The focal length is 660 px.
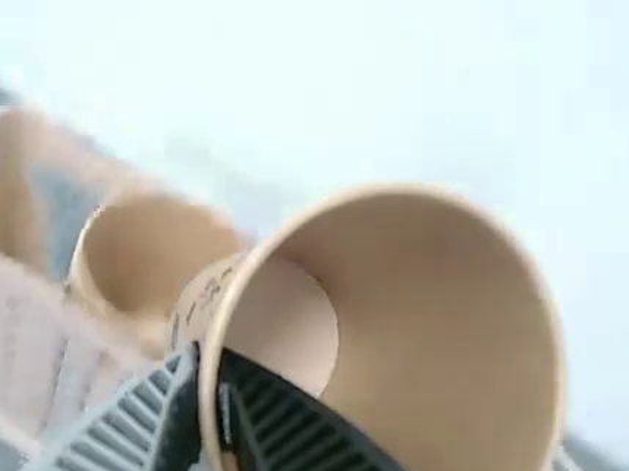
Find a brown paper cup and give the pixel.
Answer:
[430, 348]

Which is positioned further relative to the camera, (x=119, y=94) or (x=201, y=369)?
(x=119, y=94)

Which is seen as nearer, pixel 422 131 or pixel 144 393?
pixel 144 393

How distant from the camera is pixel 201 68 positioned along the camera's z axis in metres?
0.46

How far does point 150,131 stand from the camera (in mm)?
500

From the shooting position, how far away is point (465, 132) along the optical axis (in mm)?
420

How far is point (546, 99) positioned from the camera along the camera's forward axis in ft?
1.29

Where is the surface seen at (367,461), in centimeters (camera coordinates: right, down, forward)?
(0.8, 3.2, 9.3)

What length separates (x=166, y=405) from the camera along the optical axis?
107mm

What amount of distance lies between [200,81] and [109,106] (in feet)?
0.28

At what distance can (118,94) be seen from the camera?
491 mm

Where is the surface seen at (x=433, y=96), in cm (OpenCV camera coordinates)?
(7.2, -8.4, 41.3)

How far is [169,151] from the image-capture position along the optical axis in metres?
0.51

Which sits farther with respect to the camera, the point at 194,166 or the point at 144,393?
the point at 194,166

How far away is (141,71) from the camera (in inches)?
18.61

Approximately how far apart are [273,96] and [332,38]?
0.06 metres

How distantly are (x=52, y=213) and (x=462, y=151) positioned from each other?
296 mm

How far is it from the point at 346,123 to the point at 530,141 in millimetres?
114
